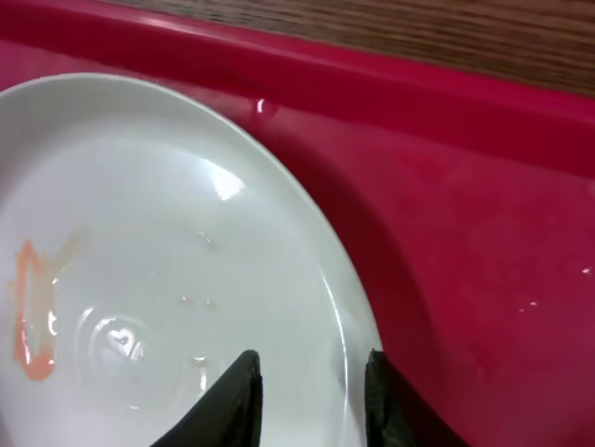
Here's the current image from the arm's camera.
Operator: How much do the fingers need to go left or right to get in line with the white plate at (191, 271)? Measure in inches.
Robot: Left 1.5 in.
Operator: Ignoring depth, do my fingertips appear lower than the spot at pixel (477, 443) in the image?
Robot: No.
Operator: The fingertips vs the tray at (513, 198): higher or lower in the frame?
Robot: Lower.
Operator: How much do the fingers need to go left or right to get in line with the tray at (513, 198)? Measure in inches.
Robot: Right 2.1 in.
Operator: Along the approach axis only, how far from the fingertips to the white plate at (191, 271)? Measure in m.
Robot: About 0.038 m.
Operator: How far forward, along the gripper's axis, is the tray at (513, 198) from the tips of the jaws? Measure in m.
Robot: About 0.028 m.
